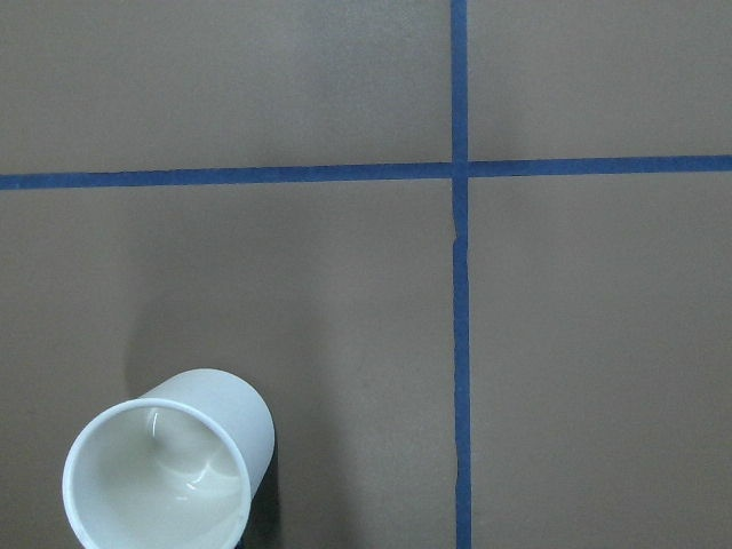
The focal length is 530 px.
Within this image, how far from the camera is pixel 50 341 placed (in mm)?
350

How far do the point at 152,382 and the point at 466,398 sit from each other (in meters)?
0.207

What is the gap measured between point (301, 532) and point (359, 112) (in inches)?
10.95

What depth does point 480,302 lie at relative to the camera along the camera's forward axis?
13.38 inches

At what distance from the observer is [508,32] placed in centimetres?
33.0

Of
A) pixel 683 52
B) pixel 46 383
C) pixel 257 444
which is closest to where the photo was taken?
pixel 257 444

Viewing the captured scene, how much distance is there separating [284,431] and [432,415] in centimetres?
9.9

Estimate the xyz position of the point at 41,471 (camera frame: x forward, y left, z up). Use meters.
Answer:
(0.356, 0.220, -0.135)

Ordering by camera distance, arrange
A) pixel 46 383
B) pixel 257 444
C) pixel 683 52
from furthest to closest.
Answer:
pixel 46 383, pixel 683 52, pixel 257 444

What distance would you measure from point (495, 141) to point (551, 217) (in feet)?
0.197

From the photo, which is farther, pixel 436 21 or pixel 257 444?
pixel 436 21

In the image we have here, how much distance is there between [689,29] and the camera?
326 mm

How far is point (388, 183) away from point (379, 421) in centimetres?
15.5

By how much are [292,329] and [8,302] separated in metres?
0.190

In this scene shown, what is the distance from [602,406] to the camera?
13.44 inches

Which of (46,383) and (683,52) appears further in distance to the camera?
(46,383)

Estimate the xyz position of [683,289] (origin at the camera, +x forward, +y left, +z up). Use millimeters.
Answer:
(336, -201, -11)

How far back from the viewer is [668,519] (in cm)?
34.4

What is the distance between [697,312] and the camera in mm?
336

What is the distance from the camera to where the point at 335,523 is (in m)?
0.351

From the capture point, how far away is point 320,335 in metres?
0.344

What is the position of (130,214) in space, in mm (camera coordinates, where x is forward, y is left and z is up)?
(344, 154, 38)
